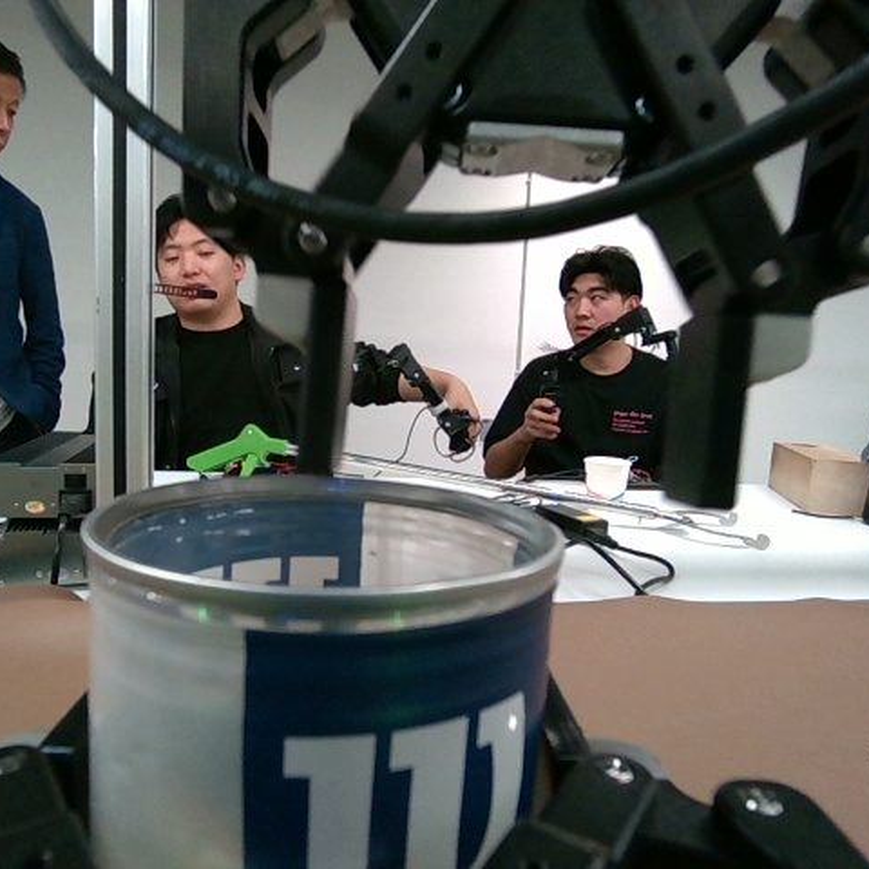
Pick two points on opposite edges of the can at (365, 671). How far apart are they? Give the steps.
Physical span ≈ 6.8 cm
Edges: (91, 671), (547, 671)
Span in the image = 547 − 91 = 456 px
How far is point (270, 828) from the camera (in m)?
0.089
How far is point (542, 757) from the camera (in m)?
0.120
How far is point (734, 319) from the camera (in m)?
0.147
